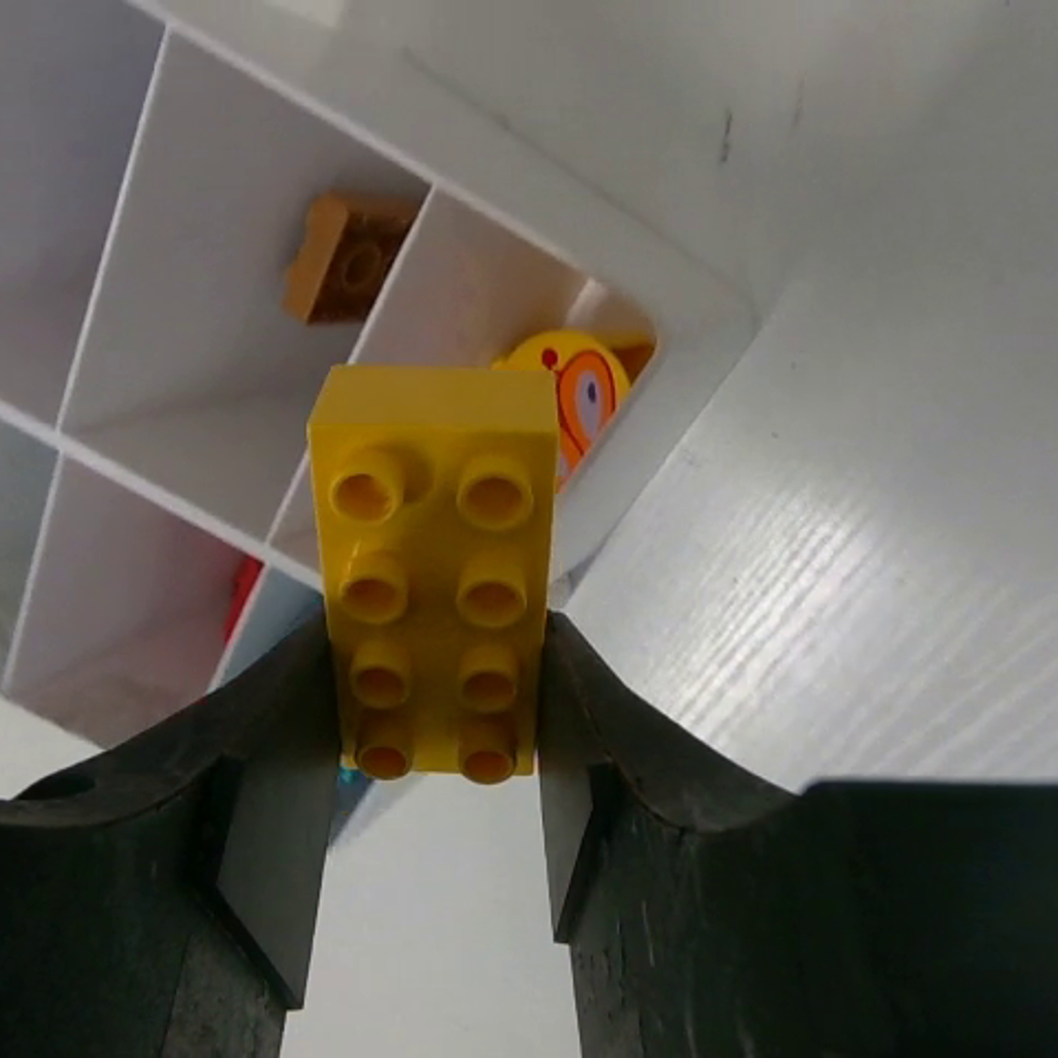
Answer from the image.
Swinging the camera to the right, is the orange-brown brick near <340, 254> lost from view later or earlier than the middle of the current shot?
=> earlier
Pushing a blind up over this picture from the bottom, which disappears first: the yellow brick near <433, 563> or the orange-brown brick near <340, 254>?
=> the yellow brick
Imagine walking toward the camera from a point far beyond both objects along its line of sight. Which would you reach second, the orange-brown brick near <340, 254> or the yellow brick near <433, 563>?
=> the yellow brick
